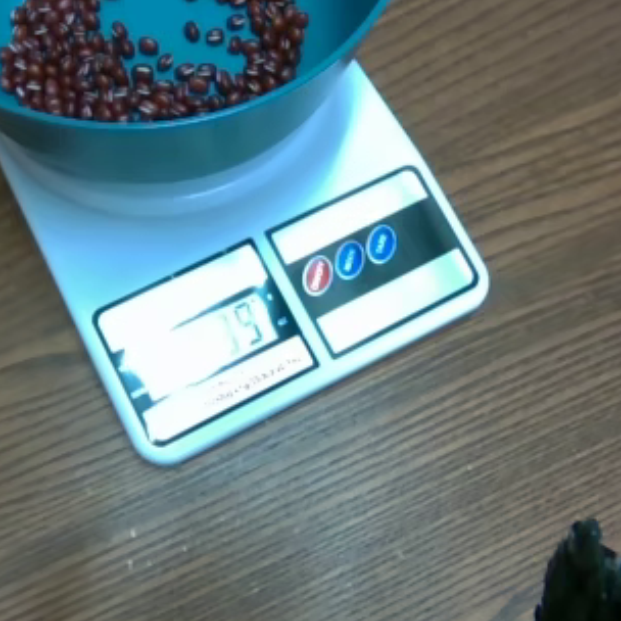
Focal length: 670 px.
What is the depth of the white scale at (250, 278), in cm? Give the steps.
Actual size ≈ 15.0 cm
Edge pixels: (67, 301), (405, 132)
Apparent size = √((405 - 67)² + (301 - 132)²) = 378 px
Depth = focal length × actual size / apparent size = 670 × 15.0 / 378 = 26.6 cm
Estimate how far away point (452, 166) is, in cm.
29.1
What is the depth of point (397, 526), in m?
0.245
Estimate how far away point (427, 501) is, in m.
0.248
